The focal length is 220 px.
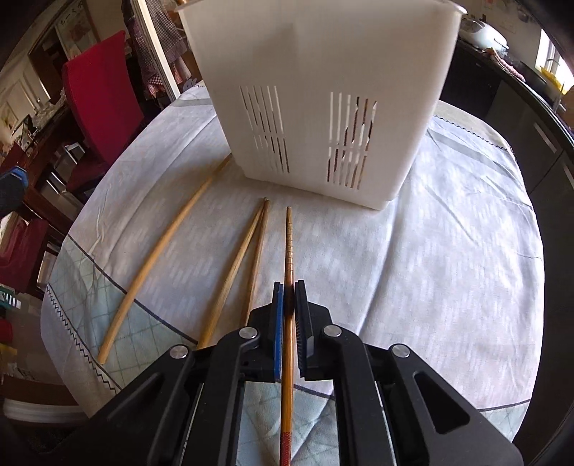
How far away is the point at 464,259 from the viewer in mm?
138

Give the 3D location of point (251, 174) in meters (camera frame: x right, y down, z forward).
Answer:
(-0.030, -0.055, 0.189)

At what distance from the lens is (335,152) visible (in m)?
0.129

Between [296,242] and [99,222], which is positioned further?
[99,222]

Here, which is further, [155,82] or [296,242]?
[155,82]

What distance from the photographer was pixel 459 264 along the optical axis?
0.137m

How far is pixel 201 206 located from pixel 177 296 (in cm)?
8.2

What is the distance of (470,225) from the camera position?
15.0cm

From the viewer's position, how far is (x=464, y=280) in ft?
0.429

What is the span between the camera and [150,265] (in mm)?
166

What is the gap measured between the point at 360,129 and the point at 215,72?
0.298 feet

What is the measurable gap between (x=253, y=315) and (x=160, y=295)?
0.104 meters

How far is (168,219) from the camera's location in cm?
18.7

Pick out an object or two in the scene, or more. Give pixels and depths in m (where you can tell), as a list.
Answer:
- tablecloth (448, 251): 0.143 m
- reddish chopstick (289, 243)

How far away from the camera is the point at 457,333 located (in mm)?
114

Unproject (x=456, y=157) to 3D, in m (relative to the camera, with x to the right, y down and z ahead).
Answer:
(0.201, -0.093, 0.189)

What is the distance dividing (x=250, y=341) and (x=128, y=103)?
4.136ft

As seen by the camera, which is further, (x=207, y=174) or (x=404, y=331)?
(x=207, y=174)
